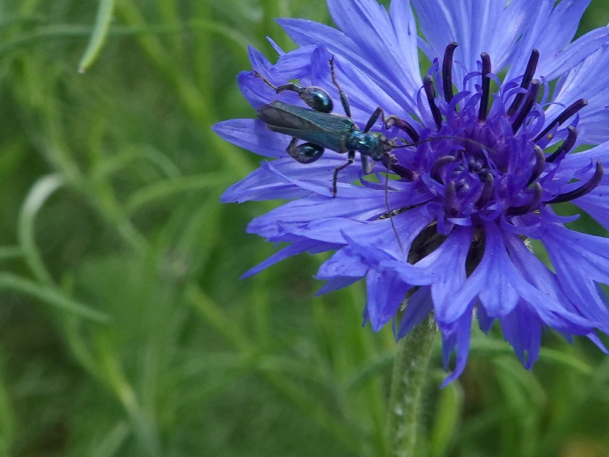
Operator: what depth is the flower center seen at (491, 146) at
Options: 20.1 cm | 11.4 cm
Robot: 11.4 cm
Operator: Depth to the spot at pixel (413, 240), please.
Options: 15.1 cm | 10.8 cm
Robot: 10.8 cm
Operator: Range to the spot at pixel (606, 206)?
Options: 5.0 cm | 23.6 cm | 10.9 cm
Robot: 10.9 cm
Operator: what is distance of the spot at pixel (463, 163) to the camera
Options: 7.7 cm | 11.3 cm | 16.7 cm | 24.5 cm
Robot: 11.3 cm
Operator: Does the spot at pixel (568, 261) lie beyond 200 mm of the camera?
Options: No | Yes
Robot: No
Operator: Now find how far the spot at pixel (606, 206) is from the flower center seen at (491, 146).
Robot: 1.1 cm
